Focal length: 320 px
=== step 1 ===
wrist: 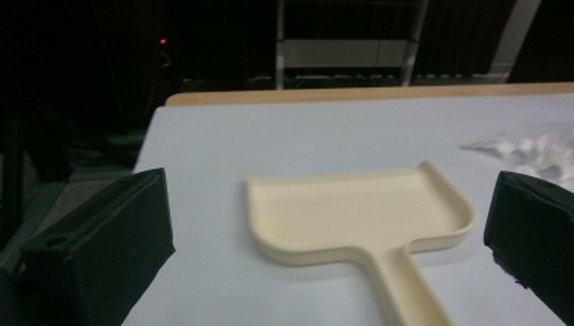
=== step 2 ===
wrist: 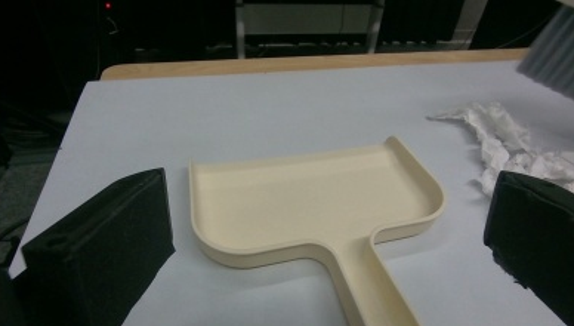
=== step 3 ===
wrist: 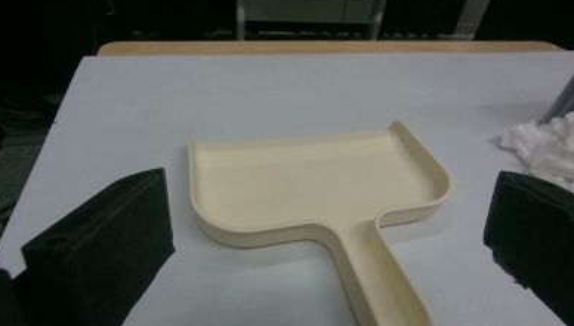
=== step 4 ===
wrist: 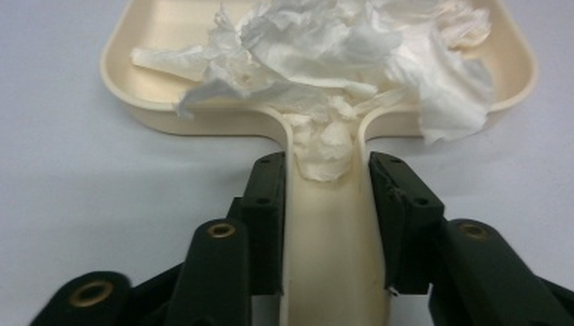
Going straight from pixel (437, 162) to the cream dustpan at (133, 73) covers thirteen centimetres.
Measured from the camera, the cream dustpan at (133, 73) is thirteen centimetres away.
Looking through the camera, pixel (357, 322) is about eight centimetres away.
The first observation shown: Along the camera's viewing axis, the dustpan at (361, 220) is twenty-six centimetres out.
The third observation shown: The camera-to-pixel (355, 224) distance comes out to twenty centimetres.
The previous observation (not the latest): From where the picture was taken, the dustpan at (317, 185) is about twenty-three centimetres away.
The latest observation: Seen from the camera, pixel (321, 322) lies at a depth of eight centimetres.
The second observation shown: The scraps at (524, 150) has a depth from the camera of twenty-eight centimetres.
